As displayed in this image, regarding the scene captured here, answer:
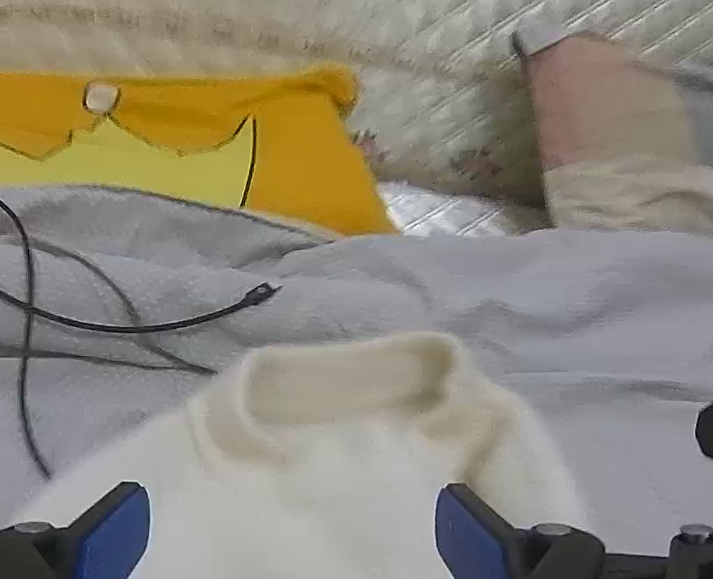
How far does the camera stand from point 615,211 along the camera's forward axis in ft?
2.448

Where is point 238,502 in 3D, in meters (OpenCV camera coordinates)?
(-0.055, 0.100, 0.294)

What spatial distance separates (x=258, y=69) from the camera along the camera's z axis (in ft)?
2.648

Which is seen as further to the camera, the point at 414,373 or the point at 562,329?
the point at 562,329

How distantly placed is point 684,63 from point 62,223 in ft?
2.921

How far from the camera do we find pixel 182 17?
75.9 cm

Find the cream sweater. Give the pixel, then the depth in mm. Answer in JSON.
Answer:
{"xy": [339, 494], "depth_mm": 320}

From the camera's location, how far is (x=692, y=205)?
31.06 inches

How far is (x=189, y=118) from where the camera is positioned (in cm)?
64.4

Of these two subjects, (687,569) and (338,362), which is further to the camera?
(338,362)

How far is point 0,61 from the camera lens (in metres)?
0.715

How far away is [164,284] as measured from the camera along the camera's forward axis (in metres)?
0.416

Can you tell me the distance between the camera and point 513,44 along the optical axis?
80.2cm

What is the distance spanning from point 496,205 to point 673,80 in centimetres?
32.9

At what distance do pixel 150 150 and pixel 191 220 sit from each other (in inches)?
5.19

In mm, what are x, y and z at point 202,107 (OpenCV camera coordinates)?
(-158, -194, 662)

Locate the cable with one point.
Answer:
(15, 283)

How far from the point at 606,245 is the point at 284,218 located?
306 millimetres

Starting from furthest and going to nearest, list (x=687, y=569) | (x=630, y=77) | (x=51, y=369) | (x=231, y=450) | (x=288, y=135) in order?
(x=630, y=77)
(x=288, y=135)
(x=51, y=369)
(x=231, y=450)
(x=687, y=569)
